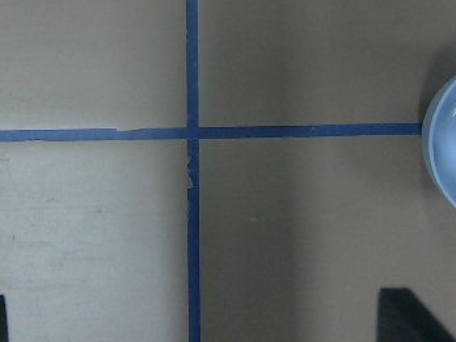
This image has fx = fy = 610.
Can you tell me the distance from the gripper's fingers to the blue bowl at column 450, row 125? Report lengths in centimeters. Say it as you would aloud. Answer: Thirty-nine centimetres
